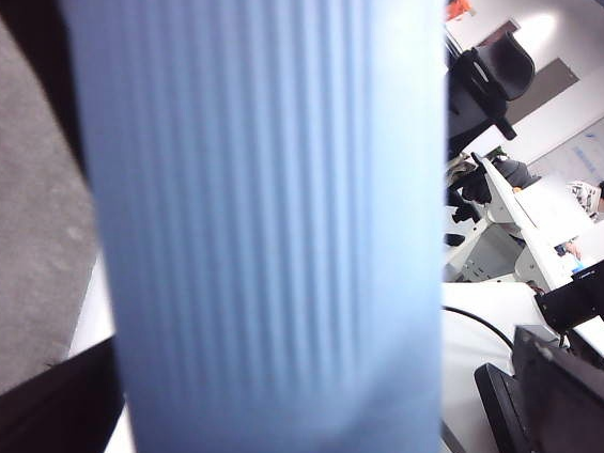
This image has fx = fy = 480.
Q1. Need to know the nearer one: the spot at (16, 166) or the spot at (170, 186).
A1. The spot at (170, 186).

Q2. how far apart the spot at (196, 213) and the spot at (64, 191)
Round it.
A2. 35 centimeters.

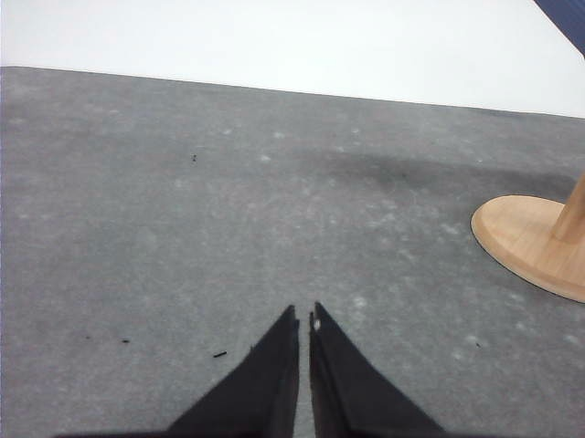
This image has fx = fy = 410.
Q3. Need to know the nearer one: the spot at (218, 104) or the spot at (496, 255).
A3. The spot at (496, 255).

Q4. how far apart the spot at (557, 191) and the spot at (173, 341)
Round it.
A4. 46 centimeters.

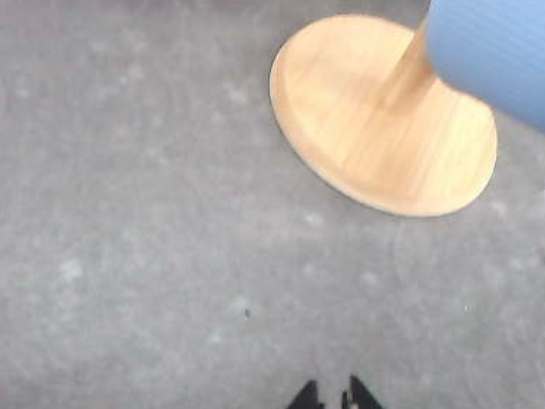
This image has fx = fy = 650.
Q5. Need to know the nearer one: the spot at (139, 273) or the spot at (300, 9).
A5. The spot at (139, 273).

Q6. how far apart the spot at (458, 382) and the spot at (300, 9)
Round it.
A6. 27 centimeters.

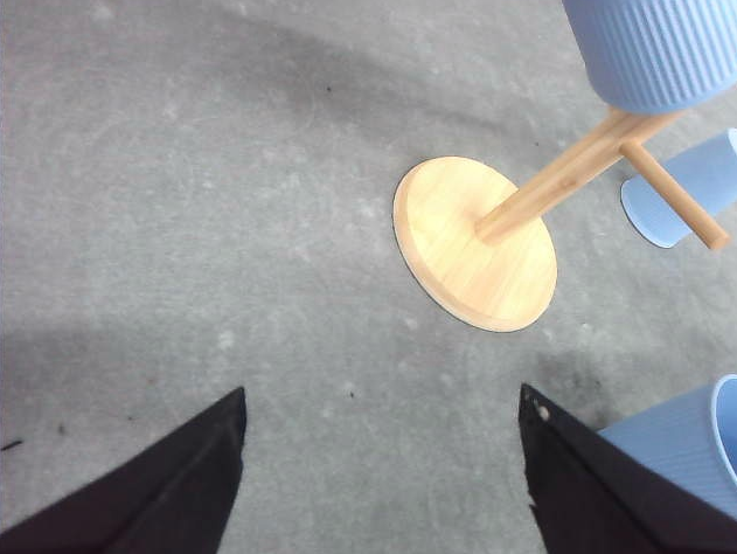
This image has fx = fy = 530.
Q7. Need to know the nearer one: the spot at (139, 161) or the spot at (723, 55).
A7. The spot at (723, 55).

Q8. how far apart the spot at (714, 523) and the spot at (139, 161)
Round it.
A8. 33 centimeters.

